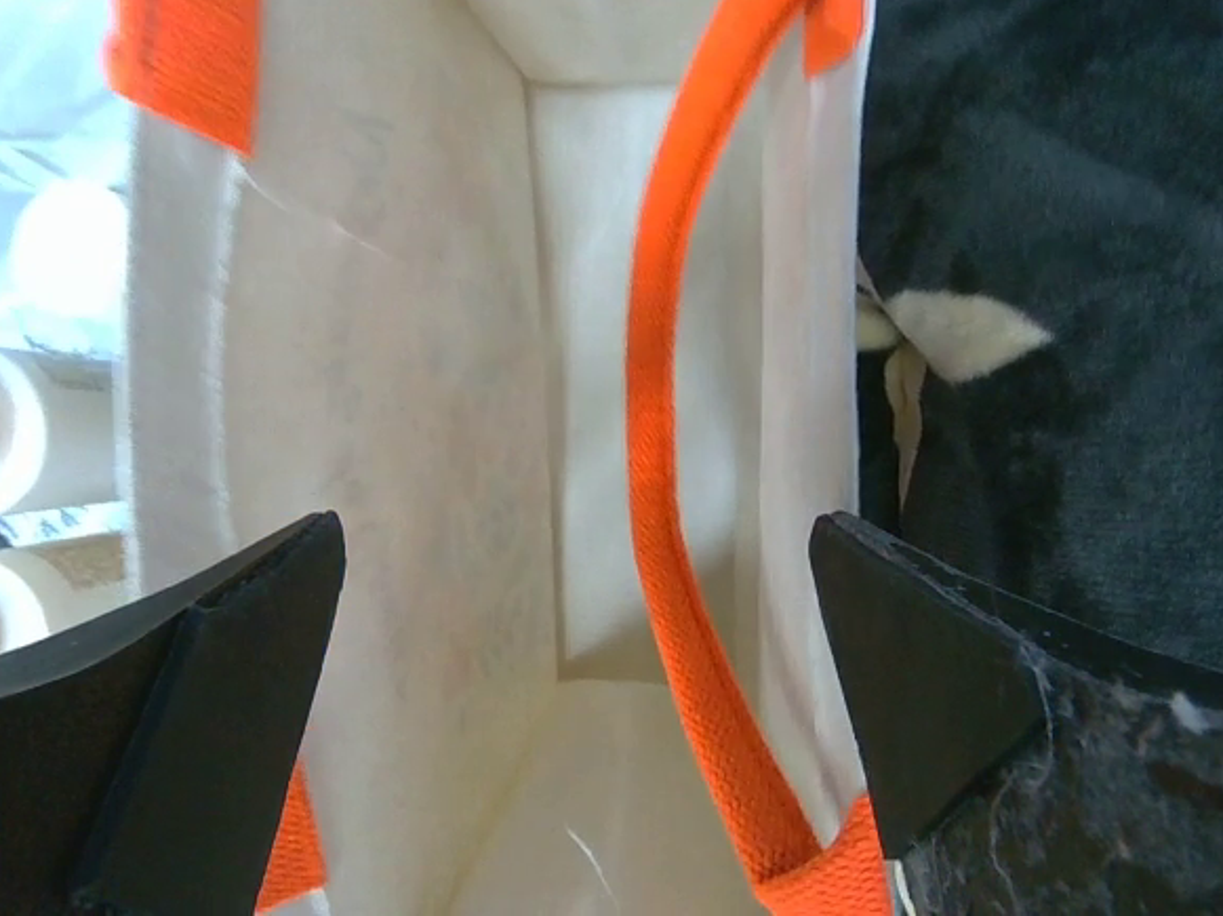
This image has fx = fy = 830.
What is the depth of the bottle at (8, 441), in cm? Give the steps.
Actual size ≈ 6.5 cm
Edge pixels: (8, 352), (8, 512)
Apparent size = 512 − 352 = 160 px
Depth = focal length × actual size ÷ apparent size = 830 × 6.5 ÷ 160 = 33.7 cm
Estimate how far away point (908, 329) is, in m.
0.28
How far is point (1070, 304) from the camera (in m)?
0.21
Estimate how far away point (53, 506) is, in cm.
35.4
